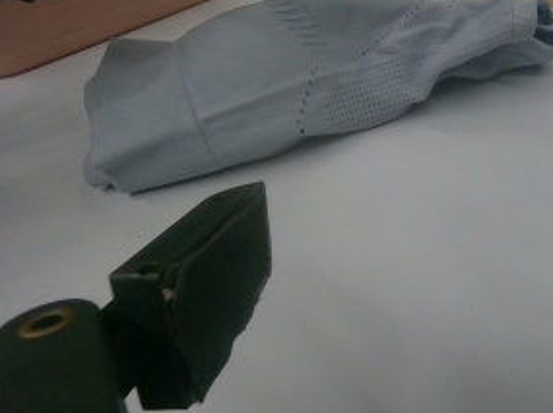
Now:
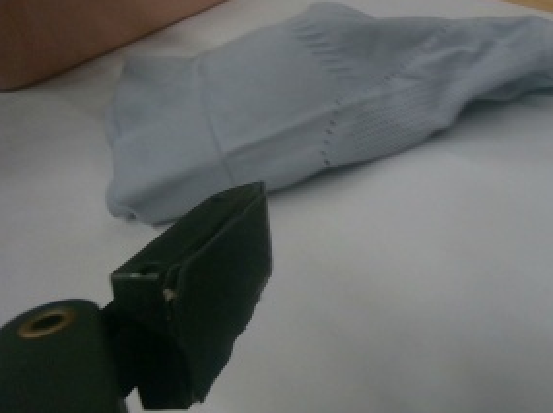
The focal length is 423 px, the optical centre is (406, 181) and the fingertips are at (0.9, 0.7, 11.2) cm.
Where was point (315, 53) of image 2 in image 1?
[291, 27]
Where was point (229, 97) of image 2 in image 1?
[206, 68]
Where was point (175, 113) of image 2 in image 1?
[153, 84]
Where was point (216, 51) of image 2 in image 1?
[195, 28]
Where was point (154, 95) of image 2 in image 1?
[134, 69]
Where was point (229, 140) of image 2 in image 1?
[205, 108]
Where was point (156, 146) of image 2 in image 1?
[133, 114]
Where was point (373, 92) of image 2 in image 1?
[348, 65]
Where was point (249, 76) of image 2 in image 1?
[226, 48]
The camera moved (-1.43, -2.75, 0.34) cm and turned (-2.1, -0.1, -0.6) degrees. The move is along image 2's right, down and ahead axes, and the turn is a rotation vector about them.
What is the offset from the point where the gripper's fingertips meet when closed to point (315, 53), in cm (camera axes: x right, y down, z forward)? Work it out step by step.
Match in image 1: (291, 27)
Lens distortion: small
Without the rotation = (291, 27) rotated by (2.1, 0.1, 0.6) degrees = (292, 8)
Parallax in y = 8 − 53 = -45 px
Pixels from centre = 8 − 181 = -173 px
Depth = (focal length × move down − pixels from centre × move ahead) ÷ parallax = (423 × (-2.75) − (-173) × 0.34) ÷ (-45) = (-1163.25 − (-58.82)) ÷ (-45) = -1104.43 ÷ (-45) = 24.5 cm
Right of the camera = (x − centre x) × depth ÷ focal length = (315 − 406) × 24.5 ÷ 423 = -5.3 cm
Down from the camera = (y − centre y) × depth ÷ focal length = (53 − 181) × 24.5 ÷ 423 = -7.4 cm
From the fingertips = (right, down, depth) − fingertips = (-5.3, -7.4, 24.5) − (0.9, 0.7, 11.2) = (-6.2, -8.1, 13.3) cm
Between the fingers? no
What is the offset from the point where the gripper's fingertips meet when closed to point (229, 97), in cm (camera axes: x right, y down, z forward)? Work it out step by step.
Match in image 1: (206, 68)
Lens distortion: small
Without the rotation = (206, 68) rotated by (2.1, 0.1, 0.6) degrees = (206, 49)
Parallax in y = 49 − 97 = -48 px
Pixels from centre = 49 − 181 = -132 px
Depth = (focal length × move down − pixels from centre × move ahead) ÷ parallax = (423 × (-2.75) − (-132) × 0.34) ÷ (-48) = (-1163.25 − (-44.88)) ÷ (-48) = -1118.37 ÷ (-48) = 23.3 cm
Right of the camera = (x − centre x) × depth ÷ focal length = (229 − 406) × 23.3 ÷ 423 = -9.7 cm
Down from the camera = (y − centre y) × depth ÷ focal length = (97 − 181) × 23.3 ÷ 423 = -4.6 cm
From the fingertips = (right, down, depth) − fingertips = (-9.7, -4.6, 23.3) − (0.9, 0.7, 11.2) = (-10.6, -5.3, 12.1) cm
Between the fingers? no
